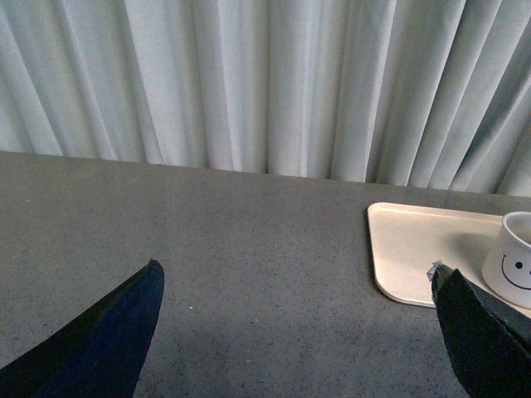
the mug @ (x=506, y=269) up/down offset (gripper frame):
0.200 meters down
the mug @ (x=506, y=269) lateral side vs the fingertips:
right
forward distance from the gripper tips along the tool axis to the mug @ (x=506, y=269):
0.228 meters
